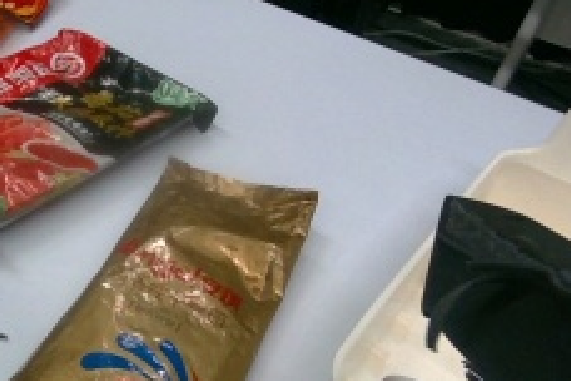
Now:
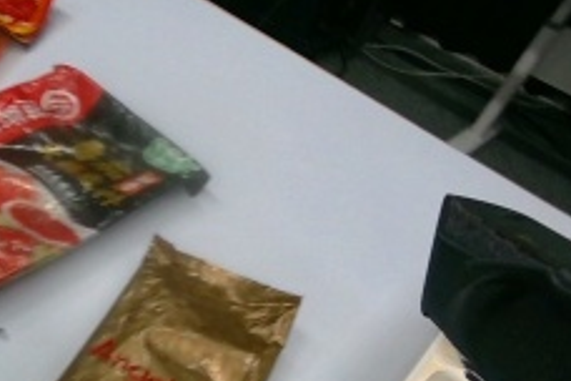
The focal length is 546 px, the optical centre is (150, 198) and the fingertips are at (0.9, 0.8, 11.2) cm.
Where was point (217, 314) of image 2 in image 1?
[238, 216]
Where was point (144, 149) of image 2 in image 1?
[151, 91]
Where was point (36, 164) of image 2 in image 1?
[49, 111]
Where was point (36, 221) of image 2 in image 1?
[54, 155]
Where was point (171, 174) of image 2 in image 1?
[180, 108]
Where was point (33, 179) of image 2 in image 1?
[48, 122]
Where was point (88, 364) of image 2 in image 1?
[116, 260]
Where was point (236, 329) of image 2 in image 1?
[257, 226]
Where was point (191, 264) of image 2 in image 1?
[207, 179]
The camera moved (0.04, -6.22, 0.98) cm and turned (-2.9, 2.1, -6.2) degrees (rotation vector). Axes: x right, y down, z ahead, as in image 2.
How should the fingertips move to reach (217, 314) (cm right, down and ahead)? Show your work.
Same point in image 1: (238, 216)
Lens distortion: small
Without the rotation = (238, 216) rotated by (2.9, -2.1, 6.2) degrees = (217, 197)
Shift in y = 197 - 314 = -117 px
Pixels from centre = 197 - 198 = -1 px
Depth = (focal length * move down - pixels from centre * move ahead) / shift = (546 * (-6.22) - (-1) * 0.98) / (-117) = (-3396.12 - (-0.98)) / (-117) = -3395.14 / (-117) = 29.0 cm
Right of the camera = (x - centre x) * depth / focal length = (217 - 150) * 29.0 / 546 = 3.6 cm
Down from the camera = (y - centre y) * depth / focal length = (314 - 198) * 29.0 / 546 = 6.2 cm
Offset = (right, down, depth) - fingertips = (3.6, 6.2, 29.0) - (0.9, 0.8, 11.2) = (2.7, 5.4, 17.8) cm
Would the fingertips close on that exact spot? no
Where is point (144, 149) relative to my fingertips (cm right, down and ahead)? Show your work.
Same point in image 1: (151, 91)
Lens distortion: small
Without the rotation = (151, 91) rotated by (2.9, -2.1, 6.2) degrees = (144, 62)
Shift in y = 62 - 149 = -87 px
Pixels from centre = 62 - 198 = -136 px
Depth = (focal length * move down - pixels from centre * move ahead) / shift = (546 * (-6.22) - (-136) * 0.98) / (-87) = (-3396.12 - (-133.28)) / (-87) = -3262.84 / (-87) = 37.5 cm
Right of the camera = (x - centre x) * depth / focal length = (144 - 150) * 37.5 / 546 = -0.4 cm
Down from the camera = (y - centre y) * depth / focal length = (149 - 198) * 37.5 / 546 = -3.4 cm
Offset = (right, down, depth) - fingertips = (-0.4, -3.4, 37.5) - (0.9, 0.8, 11.2) = (-1.3, -4.2, 26.3) cm
Would the fingertips close on that exact spot? no
